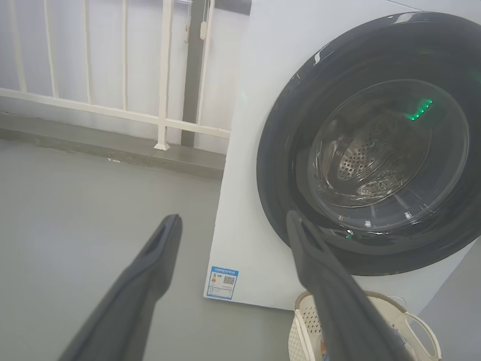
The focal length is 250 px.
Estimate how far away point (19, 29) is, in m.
1.073
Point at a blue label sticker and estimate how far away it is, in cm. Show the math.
Pixel: (222, 281)
Edge pixels: (209, 280), (234, 286)
Size in pixels = √((234 - 209)² + (286 - 280)²) = 26 px
Physical size ≈ 6.4 cm
Distance = focal length · physical size / size in pixels = 250 · 6.4 / 26 = 61.5 cm
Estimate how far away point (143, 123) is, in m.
1.318
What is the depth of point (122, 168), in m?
1.172
